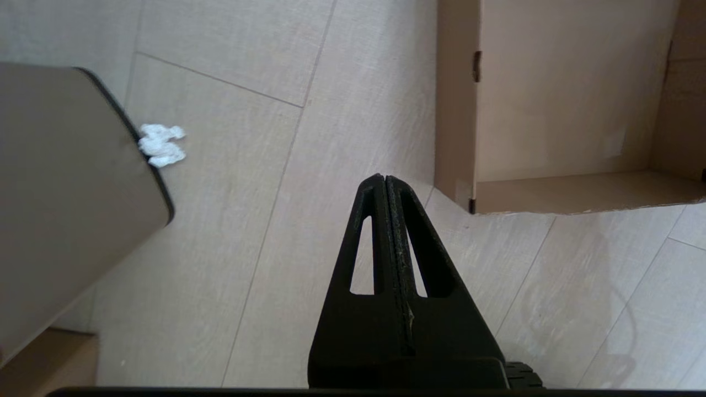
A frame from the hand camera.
Estimate depth: the point at [499, 223]. [centimetres]
Answer:
approximately 52.9 cm
Where along the depth axis is the point at [199, 193], counting from the camera in centimetres?
Answer:
approximately 47.4 cm
What's the depth of the point at [50, 81] in this frame in centimetres?
Answer:
approximately 34.3 cm
Roughly how far is the point at [50, 81] from the point at [37, 132] in the actual scene in centimetres?
Answer:
approximately 7.4 cm
Estimate the camera's range to the point at [37, 132]. [centimetres]
Answer:
approximately 30.2 cm
How far from the camera would you say the point at [639, 305] is in centimetres?
Answer:
approximately 60.1 cm
Tell me the distance from the camera to the point at [77, 241]. [centimetres]
Answer:
approximately 29.9 cm
I want to know how far the point at [639, 305] is from the point at [199, 193]. [centimetres]
Answer:
approximately 72.5 cm
